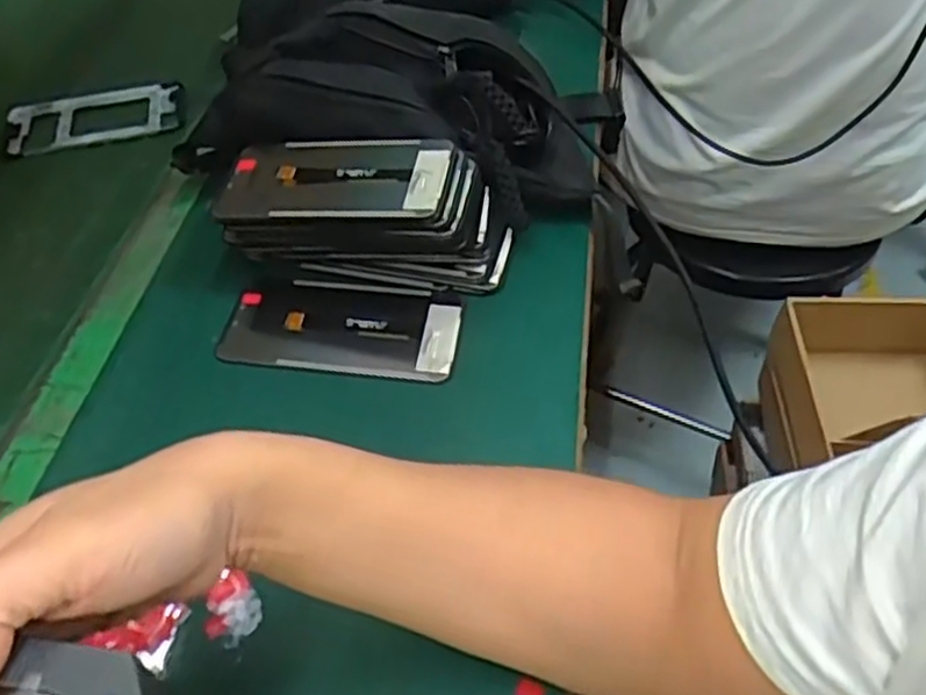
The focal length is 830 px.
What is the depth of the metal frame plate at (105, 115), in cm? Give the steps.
Opposite edges: (8, 134), (183, 106)
Actual size ≈ 16.1 cm
Size in the image = √((183 - 8)² + (134 - 106)²) = 177 px
Distance = focal length × actual size / size in the image = 830 × 16.1 / 177 = 75.5 cm
